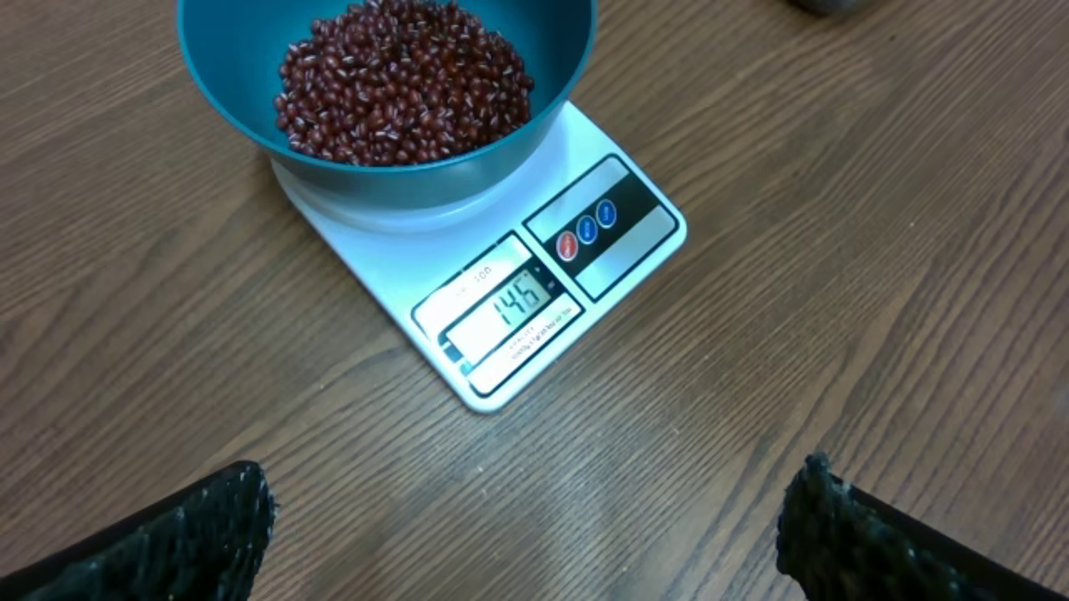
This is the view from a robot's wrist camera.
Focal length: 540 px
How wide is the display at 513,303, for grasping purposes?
Around 20 millimeters, I'd say.
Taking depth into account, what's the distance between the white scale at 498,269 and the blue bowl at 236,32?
roughly 159 millimeters
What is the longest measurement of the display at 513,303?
I make the display at 513,303 about 51 millimeters.
